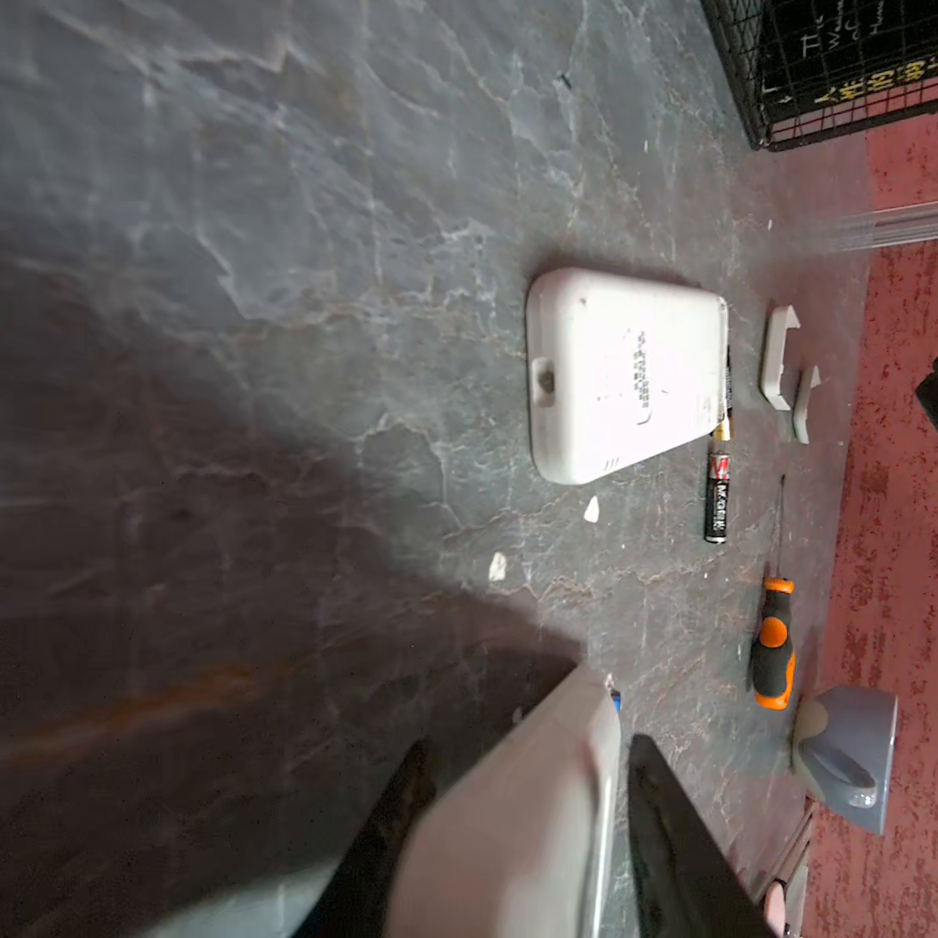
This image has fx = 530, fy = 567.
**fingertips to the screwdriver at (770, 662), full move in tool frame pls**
0.160 meters right / 0.176 meters down / 0.193 meters forward

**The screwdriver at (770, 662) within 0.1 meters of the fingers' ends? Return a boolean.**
false

